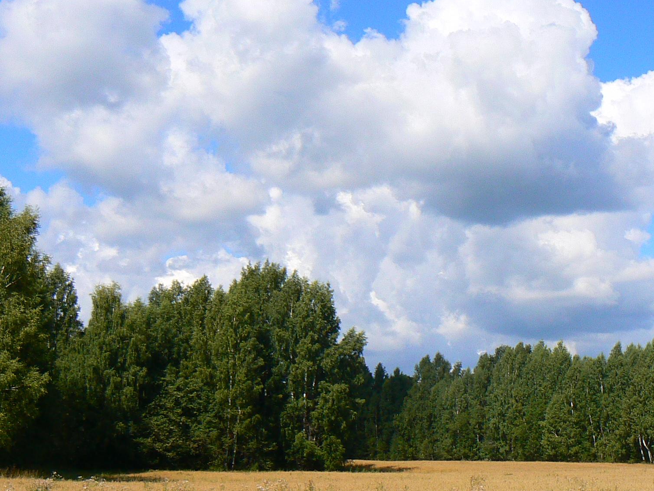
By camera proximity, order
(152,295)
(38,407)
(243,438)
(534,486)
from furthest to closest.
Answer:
(152,295)
(243,438)
(38,407)
(534,486)

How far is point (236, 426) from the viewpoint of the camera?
171ft

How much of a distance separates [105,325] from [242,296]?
31.4 feet

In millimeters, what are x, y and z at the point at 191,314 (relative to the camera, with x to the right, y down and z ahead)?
(-10776, 5599, 64205)

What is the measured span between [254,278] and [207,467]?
18.7 metres

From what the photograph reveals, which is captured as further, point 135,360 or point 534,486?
point 135,360

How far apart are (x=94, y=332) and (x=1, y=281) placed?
1904 centimetres

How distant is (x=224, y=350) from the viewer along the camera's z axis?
54089mm

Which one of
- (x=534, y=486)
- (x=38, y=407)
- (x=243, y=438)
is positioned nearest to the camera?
(x=534, y=486)

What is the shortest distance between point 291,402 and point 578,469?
21.7 meters

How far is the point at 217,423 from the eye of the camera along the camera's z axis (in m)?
52.8

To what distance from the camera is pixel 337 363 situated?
5641 centimetres

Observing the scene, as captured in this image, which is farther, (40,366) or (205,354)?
(205,354)

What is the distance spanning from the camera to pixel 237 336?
5451 centimetres

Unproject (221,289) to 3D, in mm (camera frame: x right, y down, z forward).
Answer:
(-8377, 3619, 63806)

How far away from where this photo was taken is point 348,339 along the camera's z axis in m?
57.2

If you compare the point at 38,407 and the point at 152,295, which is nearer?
the point at 38,407

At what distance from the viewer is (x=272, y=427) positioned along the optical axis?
55.3 meters

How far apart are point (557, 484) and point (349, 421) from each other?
88.5 feet

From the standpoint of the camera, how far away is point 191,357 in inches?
2213

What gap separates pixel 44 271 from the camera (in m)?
40.1

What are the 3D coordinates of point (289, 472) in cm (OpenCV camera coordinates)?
(-224, 1394, 4792)

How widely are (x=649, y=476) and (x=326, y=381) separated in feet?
78.8
